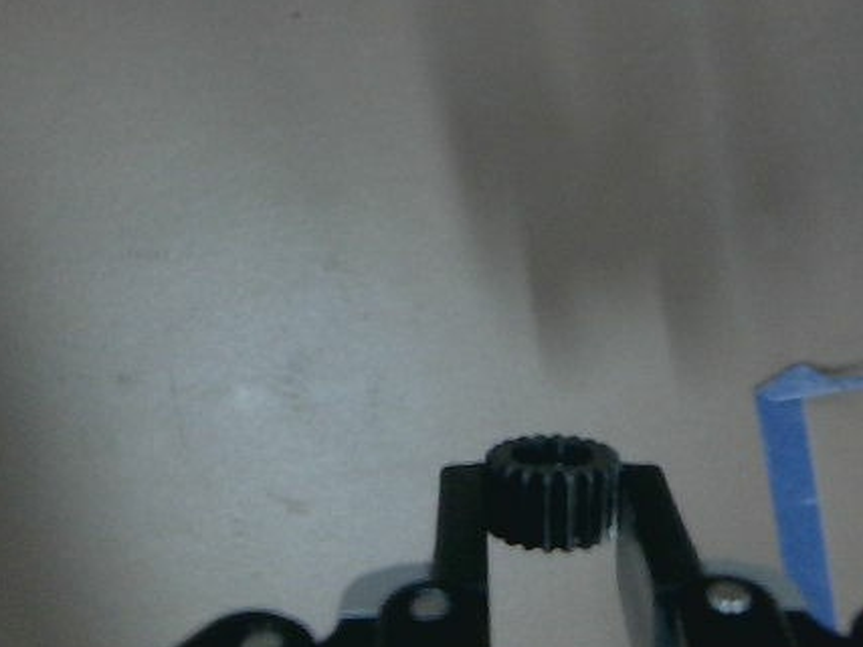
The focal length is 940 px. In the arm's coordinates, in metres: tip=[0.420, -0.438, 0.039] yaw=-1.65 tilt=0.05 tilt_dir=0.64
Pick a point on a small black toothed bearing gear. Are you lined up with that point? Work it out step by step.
Small black toothed bearing gear: pixel (550, 484)
Spot straight below the gripper: (550, 524)
Offset right in the picture ≈ -0.001 m
Offset up in the picture ≈ 0.011 m
Picture right, in the arm's axes = (cos(yaw), sin(yaw)) = (cos(-1.65), sin(-1.65)) = (-0.079, -0.997)
Picture up, in the arm's axes = (-sin(yaw), cos(yaw)) = (0.997, -0.079)
Move = offset right × picture right + offset up × picture up = -0.001 × (-0.079, -0.997) + 0.011 × (0.997, -0.079) = (0.011, 0.000) m
Target = tip + move = (0.420, -0.438) + (0.011, 0.000) = (0.431, -0.438) m
Length of the move = √(0.011² + 0.000²) = 0.011 m
Lined up (within 0.02 m)? 0.011 < 0.02, so yes
